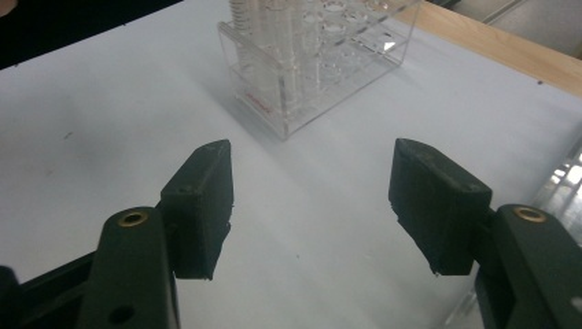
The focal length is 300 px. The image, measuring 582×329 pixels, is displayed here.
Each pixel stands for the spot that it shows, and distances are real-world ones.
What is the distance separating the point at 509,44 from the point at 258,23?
1.039 ft

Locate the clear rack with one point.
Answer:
(301,74)

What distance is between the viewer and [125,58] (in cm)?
33.6

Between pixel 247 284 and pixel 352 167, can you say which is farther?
pixel 352 167

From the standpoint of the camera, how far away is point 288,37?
22.1cm

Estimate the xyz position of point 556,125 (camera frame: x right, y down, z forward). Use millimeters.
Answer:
(225, -33, 250)

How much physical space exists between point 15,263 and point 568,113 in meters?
0.445

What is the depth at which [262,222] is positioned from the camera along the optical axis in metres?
0.211

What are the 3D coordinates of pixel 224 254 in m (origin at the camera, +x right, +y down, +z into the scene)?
(-0.044, 0.060, 0.199)

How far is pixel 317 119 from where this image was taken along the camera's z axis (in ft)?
0.875

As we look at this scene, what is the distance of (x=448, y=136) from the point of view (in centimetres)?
24.9

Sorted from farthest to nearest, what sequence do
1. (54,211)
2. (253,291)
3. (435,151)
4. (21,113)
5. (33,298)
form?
1. (21,113)
2. (54,211)
3. (253,291)
4. (435,151)
5. (33,298)

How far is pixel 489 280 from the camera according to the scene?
0.068 metres

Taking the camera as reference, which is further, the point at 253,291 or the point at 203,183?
the point at 253,291

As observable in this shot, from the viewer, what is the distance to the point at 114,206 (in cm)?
22.3

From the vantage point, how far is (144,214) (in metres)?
0.072

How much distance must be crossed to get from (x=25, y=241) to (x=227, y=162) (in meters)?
0.208

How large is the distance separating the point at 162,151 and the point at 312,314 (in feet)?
0.576
